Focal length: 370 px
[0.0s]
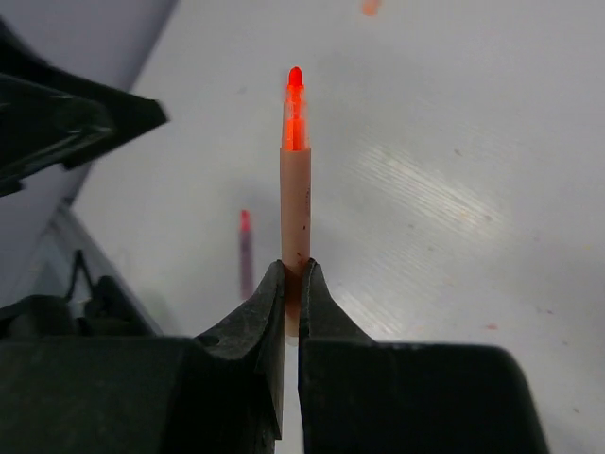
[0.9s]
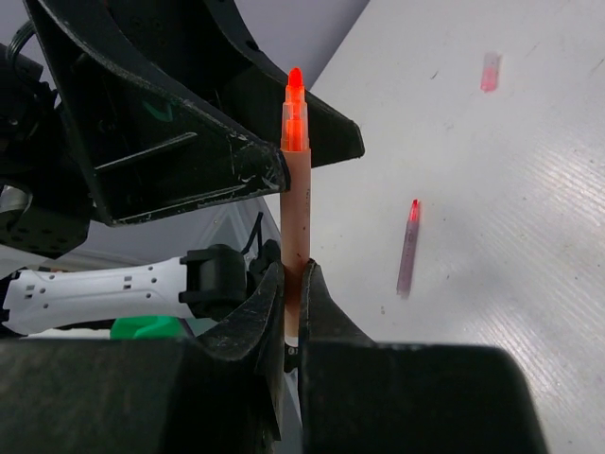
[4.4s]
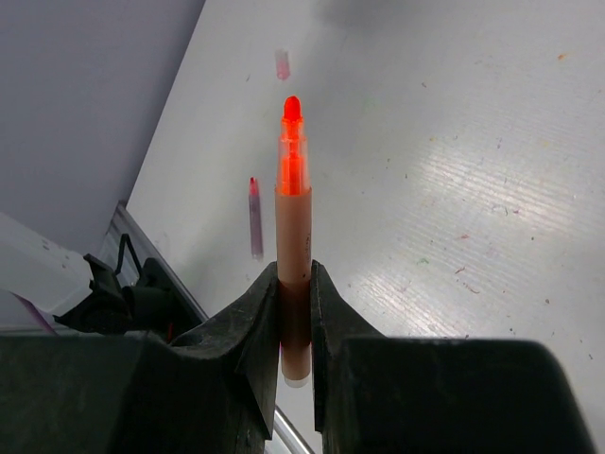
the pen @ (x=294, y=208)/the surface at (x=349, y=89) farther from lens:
the surface at (x=349, y=89)
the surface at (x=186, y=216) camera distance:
0.573 meters
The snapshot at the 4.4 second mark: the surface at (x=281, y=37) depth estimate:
0.493 meters
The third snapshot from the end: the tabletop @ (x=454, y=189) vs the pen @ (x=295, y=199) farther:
the tabletop
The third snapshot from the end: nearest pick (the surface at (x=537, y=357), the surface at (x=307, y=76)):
the surface at (x=537, y=357)
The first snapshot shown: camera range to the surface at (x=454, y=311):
0.304 meters
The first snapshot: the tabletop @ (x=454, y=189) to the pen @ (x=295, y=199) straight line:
0.231 meters
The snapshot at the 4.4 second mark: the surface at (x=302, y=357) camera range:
0.129 meters
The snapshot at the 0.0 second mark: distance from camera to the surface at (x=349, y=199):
0.368 meters
